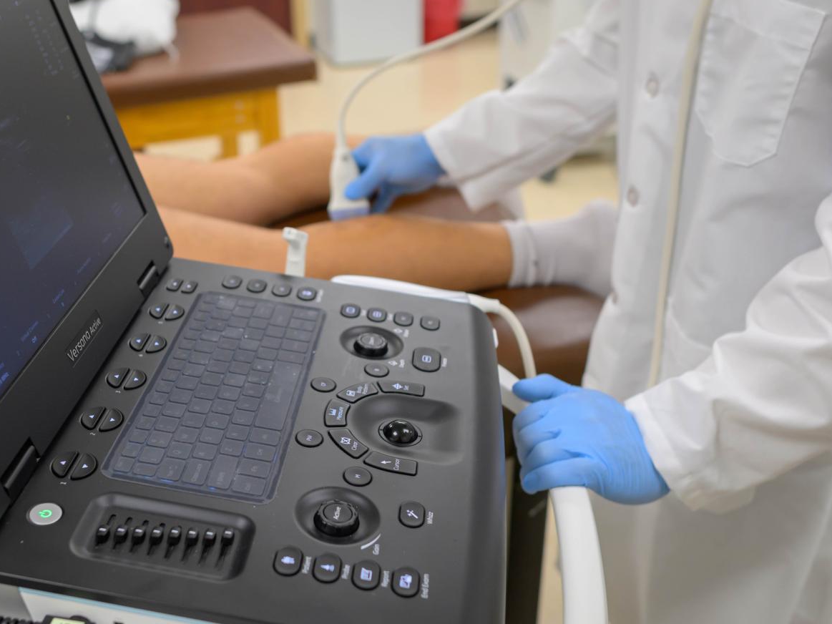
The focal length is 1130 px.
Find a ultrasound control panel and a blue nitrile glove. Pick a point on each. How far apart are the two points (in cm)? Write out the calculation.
Ultrasound control panel: pixel (281, 469), depth ≈ 87.0 cm
Blue nitrile glove: pixel (581, 443), depth ≈ 103.8 cm
Gap across the image ≈ 27.4 cm
Depth gap = 103.8 - 87.0 = 16.8 cm
Total distance = √(gap across the image² + depth gap²) = √(27.4² + 16.8²) = 32.1 cm
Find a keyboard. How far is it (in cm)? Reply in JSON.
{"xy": [222, 398], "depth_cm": 94.1}
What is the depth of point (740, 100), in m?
1.201
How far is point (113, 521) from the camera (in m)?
0.808
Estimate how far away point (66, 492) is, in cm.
83.4
